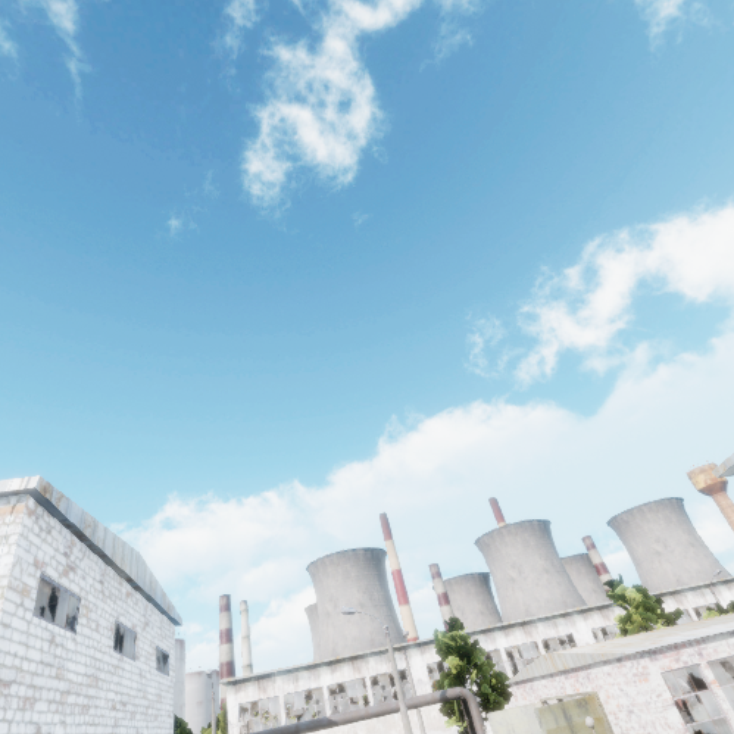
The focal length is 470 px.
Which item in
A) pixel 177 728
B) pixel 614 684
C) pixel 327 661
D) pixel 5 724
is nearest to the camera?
pixel 5 724

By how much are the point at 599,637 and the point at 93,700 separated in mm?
54424

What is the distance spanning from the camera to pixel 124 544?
58.0ft

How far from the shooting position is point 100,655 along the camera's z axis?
49.4 ft

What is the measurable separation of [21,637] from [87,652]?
14.3 feet

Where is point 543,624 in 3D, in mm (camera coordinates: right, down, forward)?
(18078, 26932, 49611)

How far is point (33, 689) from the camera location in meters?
10.8

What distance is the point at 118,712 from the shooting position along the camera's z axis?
52.6 ft

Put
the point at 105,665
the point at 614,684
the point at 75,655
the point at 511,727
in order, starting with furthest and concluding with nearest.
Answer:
the point at 511,727 > the point at 614,684 > the point at 105,665 > the point at 75,655

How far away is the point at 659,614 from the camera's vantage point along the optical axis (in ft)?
111

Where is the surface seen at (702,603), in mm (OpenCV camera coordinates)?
(36295, 26035, 53168)

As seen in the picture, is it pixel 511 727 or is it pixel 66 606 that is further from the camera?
pixel 511 727

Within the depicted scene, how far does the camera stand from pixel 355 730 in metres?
41.8

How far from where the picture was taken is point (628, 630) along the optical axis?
34.2m

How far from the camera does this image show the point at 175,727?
58730 mm

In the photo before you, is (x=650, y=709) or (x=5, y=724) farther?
(x=650, y=709)

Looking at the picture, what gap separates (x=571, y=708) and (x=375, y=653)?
1214 inches

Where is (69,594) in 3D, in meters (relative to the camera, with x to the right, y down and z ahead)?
(-8.90, 6.82, 13.36)

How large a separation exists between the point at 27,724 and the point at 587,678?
20508 millimetres

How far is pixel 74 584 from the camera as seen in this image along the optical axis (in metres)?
13.6

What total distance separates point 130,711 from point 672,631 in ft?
76.4

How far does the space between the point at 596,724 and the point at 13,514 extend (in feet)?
73.7

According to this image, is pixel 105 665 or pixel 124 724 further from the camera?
pixel 124 724
